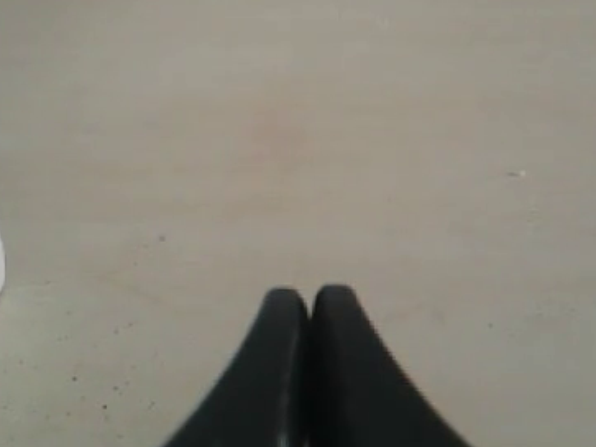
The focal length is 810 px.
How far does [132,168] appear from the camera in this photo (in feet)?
1.402

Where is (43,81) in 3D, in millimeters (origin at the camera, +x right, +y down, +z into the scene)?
(-159, -89, 504)

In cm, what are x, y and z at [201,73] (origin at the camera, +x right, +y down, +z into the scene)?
(-6.0, -9.3, 49.6)

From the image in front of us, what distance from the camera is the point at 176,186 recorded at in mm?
413

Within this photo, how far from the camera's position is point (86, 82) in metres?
0.498

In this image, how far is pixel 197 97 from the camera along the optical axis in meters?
0.474

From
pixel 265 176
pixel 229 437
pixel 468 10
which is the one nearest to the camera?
pixel 229 437

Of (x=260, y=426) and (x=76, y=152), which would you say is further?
(x=76, y=152)

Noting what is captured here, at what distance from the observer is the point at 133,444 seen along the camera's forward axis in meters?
0.306

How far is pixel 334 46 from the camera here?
19.90 inches

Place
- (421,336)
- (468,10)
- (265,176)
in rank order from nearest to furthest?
(421,336)
(265,176)
(468,10)

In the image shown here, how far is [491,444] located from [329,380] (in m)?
0.215

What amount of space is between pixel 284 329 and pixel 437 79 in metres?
0.384

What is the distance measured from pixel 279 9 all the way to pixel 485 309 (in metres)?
0.297

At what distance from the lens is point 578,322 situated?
1.067ft

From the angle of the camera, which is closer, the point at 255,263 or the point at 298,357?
the point at 298,357

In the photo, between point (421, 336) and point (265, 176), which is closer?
point (421, 336)

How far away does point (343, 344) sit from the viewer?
9.9cm

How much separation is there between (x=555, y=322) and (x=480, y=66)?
19.6cm

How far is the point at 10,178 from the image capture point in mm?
430

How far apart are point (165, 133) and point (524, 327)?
224mm

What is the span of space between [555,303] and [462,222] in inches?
2.33

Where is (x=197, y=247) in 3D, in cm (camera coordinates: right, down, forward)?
(-4.6, 1.1, 37.8)
